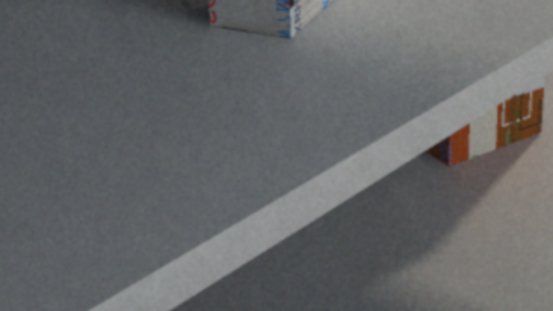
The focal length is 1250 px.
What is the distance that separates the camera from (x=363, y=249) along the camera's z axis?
529 millimetres

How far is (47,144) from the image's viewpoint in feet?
1.117

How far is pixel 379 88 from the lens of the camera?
1.187 feet

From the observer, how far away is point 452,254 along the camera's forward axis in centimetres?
52.2

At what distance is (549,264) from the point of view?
0.512 metres

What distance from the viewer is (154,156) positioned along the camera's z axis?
1.089 feet

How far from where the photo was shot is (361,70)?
1.224ft
